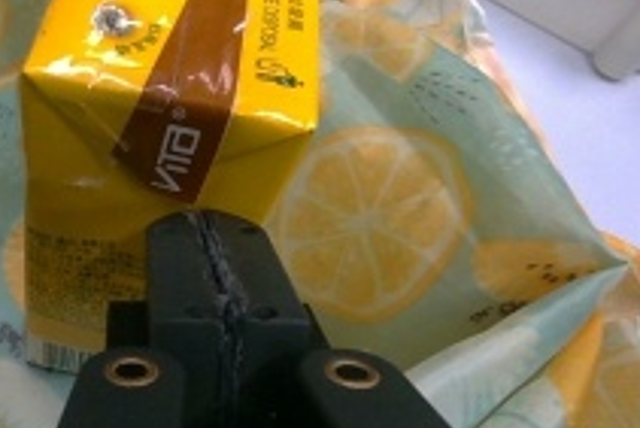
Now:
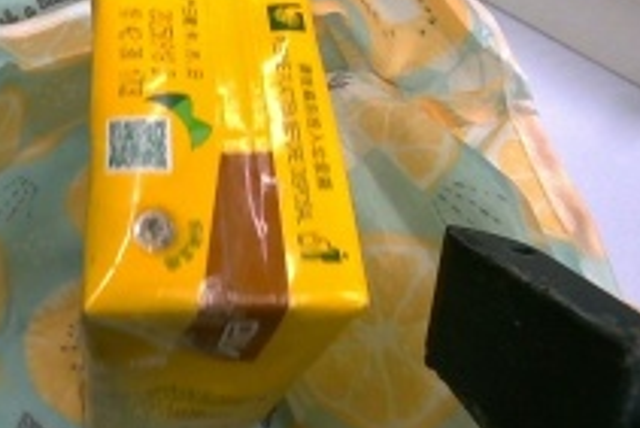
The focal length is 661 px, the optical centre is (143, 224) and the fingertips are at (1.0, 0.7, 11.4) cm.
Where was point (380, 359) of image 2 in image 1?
[366, 242]
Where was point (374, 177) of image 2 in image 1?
[351, 79]
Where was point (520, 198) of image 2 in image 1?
[493, 82]
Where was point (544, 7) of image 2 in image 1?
out of view
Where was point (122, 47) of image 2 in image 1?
out of view
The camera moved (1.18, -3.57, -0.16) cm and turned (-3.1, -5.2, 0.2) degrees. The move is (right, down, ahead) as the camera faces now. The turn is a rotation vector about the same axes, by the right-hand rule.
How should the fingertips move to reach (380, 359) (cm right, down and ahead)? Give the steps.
Match in image 1: (366, 242)
Lens distortion: small
Without the rotation = (366, 242) rotated by (3.1, 5.2, -0.2) degrees = (435, 205)
Parallax in y = 205 - 359 = -154 px
Pixels from centre = 205 - 224 = -19 px
Depth = (focal length · move down - pixels from centre · move ahead) / parallax = (661 · (-3.57) - (-19) · (-0.16)) / (-154) = (-2359.77 - 3.04) / (-154) = -2362.81 / (-154) = 15.3 cm
Right of the camera = (x - centre x) · depth / focal length = (380 - 143) · 15.3 / 661 = 5.5 cm
Down from the camera = (y - centre y) · depth / focal length = (359 - 224) · 15.3 / 661 = 3.1 cm
Offset = (right, down, depth) - fingertips = (5.5, 3.1, 15.3) - (1.0, 0.7, 11.4) = (4.5, 2.4, 3.9) cm
Is that point where the fingertips would close? no
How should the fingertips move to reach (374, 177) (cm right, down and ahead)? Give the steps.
Match in image 1: (351, 79)
Lens distortion: small
Without the rotation = (351, 79) rotated by (3.1, 5.2, -0.2) degrees = (422, 34)
Parallax in y = 34 - 177 = -143 px
Pixels from centre = 34 - 224 = -190 px
Depth = (focal length · move down - pixels from centre · move ahead) / parallax = (661 · (-3.57) - (-190) · (-0.16)) / (-143) = (-2359.77 - 30.4) / (-143) = -2390.17 / (-143) = 16.7 cm
Right of the camera = (x - centre x) · depth / focal length = (374 - 143) · 16.7 / 661 = 5.8 cm
Down from the camera = (y - centre y) · depth / focal length = (177 - 224) · 16.7 / 661 = -1.2 cm
Offset = (right, down, depth) - fingertips = (5.8, -1.2, 16.7) - (1.0, 0.7, 11.4) = (4.8, -1.9, 5.3) cm
Is that point where the fingertips would close? no
